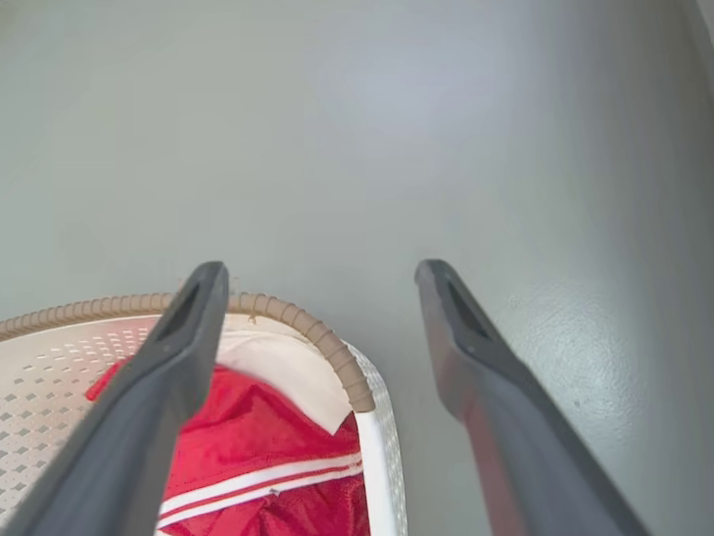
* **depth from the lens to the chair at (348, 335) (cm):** chair not found
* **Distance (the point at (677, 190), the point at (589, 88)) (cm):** 8.2
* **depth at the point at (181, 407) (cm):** 8.1
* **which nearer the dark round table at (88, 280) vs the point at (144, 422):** not in this picture
